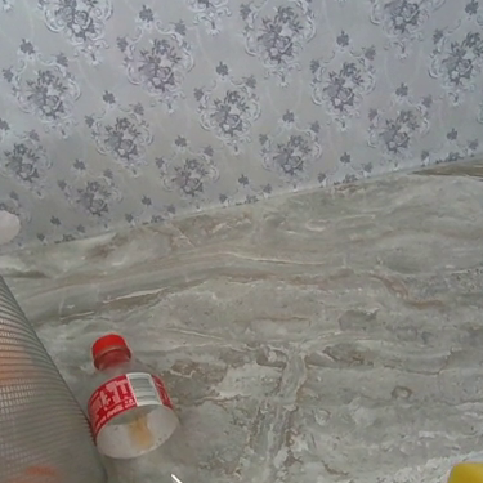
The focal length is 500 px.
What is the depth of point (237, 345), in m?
0.442
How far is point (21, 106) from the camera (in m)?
0.507
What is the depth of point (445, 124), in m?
0.535
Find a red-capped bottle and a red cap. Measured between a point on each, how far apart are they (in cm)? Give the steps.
Red-capped bottle: pixel (134, 420), depth ≈ 36.1 cm
Red cap: pixel (108, 343), depth ≈ 42.2 cm
Difference in the image plane ≈ 5.8 cm
Depth difference = 42.2 - 36.1 = 6.1 cm
Straight-line distance = sqrt(difference in the image plane^2 + depth difference^2) = sqrt(5.8^2 + 6.1^2) = 8.4 cm
